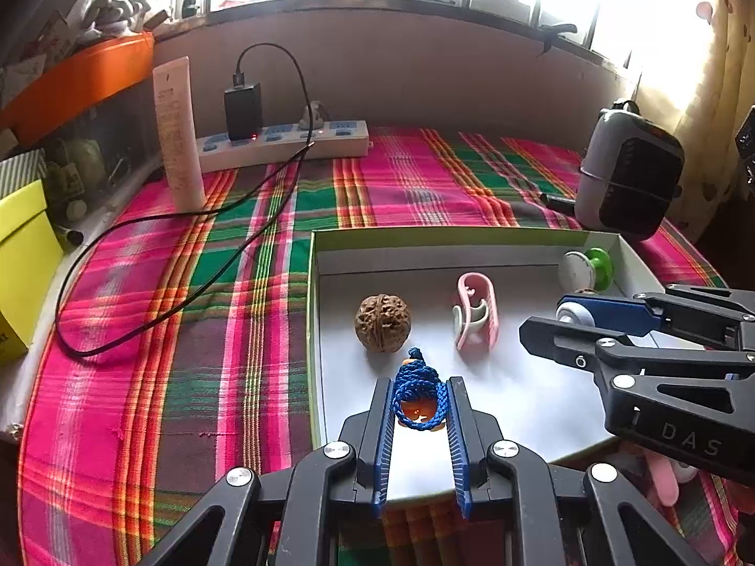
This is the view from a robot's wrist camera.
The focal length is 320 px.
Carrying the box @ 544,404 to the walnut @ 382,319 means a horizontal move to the left in the frame.
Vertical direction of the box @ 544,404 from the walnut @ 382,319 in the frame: down
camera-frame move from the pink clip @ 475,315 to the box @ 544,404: 3.6 centimeters right, 4.8 centimeters down and 2.0 centimeters back
